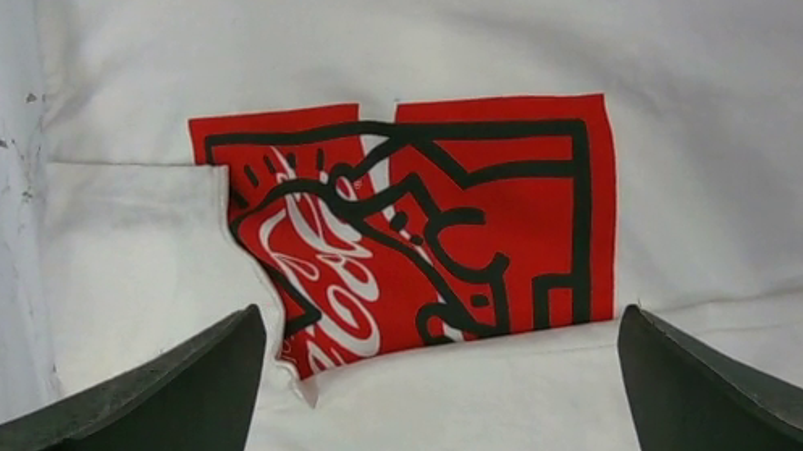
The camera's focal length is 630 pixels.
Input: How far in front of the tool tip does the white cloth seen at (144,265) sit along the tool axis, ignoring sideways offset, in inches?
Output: Something like 7.2 inches.
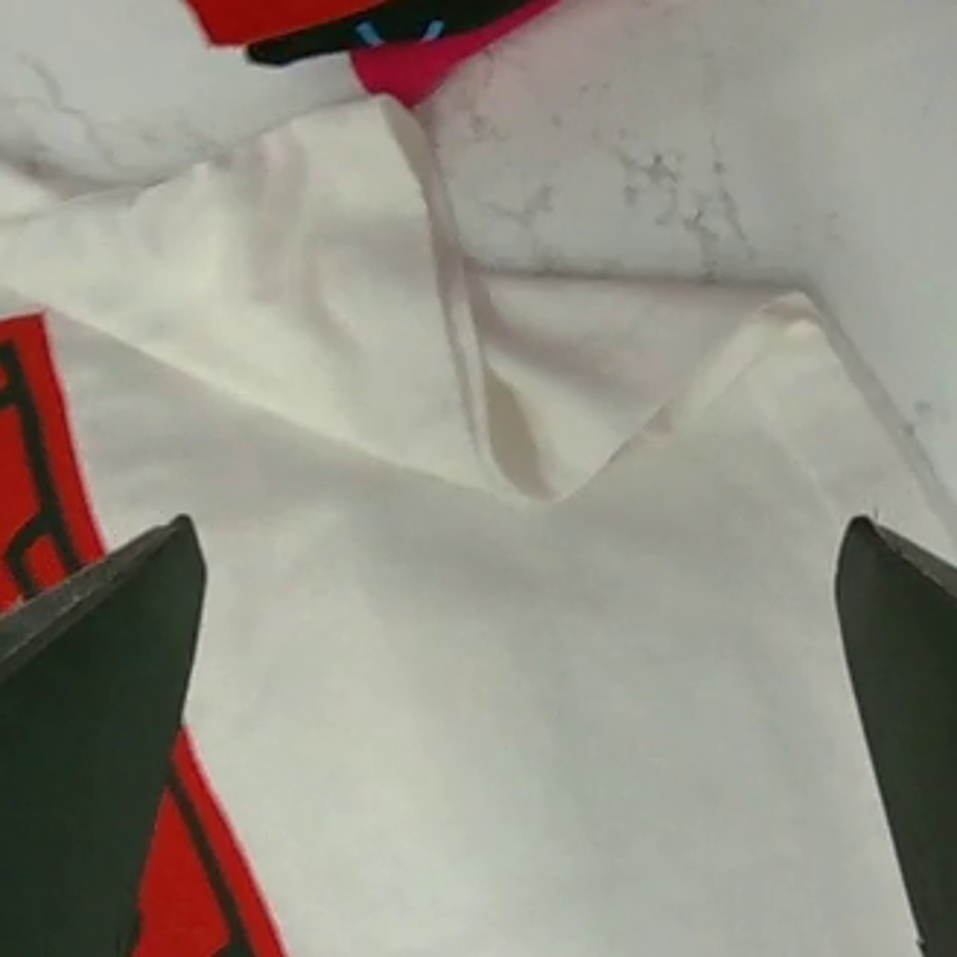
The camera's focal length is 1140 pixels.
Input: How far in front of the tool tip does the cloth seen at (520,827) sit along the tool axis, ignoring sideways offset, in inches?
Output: Something like 1.6 inches.
